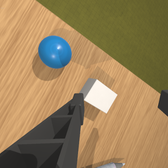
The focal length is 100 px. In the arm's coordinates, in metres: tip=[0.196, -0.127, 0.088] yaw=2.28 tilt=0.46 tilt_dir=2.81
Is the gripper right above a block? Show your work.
Block: at (98, 94)
Spot straight below the gripper: (97, 91)
Error right in the picture ≈ 0.003 m
Error up in the picture ≈ -0.006 m
Picture right, in the arm's axes = (cos(yaw), sin(yaw)) = (cos(2.28), sin(2.28)) = (-0.651, 0.759)
Picture up, in the arm's axes = (-sin(yaw), cos(yaw)) = (-0.759, -0.651)
Move = error right × picture right + error up × picture up = 0.003 × (-0.651, 0.759) + (-0.006) × (-0.759, -0.651) = (0.003, 0.006) m
Target = tip + move = (0.196, -0.127) + (0.003, 0.006) = (0.199, -0.121) m
Length of the move = √(0.003² + 0.006²) = 0.007 m
Lined up (within 0.02 m)? 0.007 < 0.02, so yes
